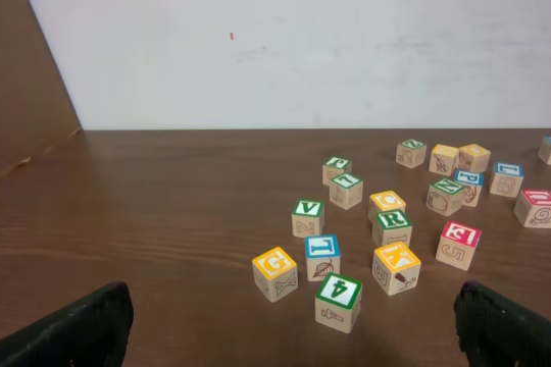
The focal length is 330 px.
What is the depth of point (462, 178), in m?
0.388
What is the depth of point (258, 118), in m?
0.626
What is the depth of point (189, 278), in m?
0.321
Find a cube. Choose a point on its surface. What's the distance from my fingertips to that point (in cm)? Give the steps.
Where the fingertips would meet: at (287, 301), depth ≈ 9.5 cm
Cube: at (458, 239), depth ≈ 30.3 cm
Forward = object depth − fingertip depth = 30.3 − 9.5 = 20.8 cm
Right of the fingertips ≈ 15.5 cm
Down from the fingertips ≈ 1.7 cm
Straight-line distance = √(forward² + right² + down²) = √(20.8² + 15.5² + 1.7²) = 26.0 cm
